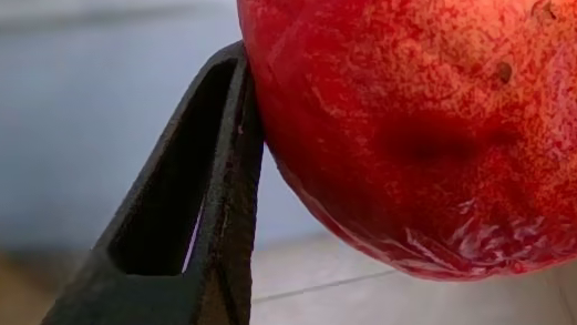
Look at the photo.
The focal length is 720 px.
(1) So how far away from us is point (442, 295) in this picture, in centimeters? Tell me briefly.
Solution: From the viewpoint of this photo, point (442, 295) is 114.0 cm away.
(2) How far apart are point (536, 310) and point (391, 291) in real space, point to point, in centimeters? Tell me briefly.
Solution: The actual distance between point (536, 310) and point (391, 291) is close to 23.9 cm.
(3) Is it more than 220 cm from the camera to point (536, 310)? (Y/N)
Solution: N
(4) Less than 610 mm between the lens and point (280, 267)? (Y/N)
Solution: N
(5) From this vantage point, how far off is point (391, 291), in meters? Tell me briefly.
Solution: From the lens, point (391, 291) is about 1.144 m away.
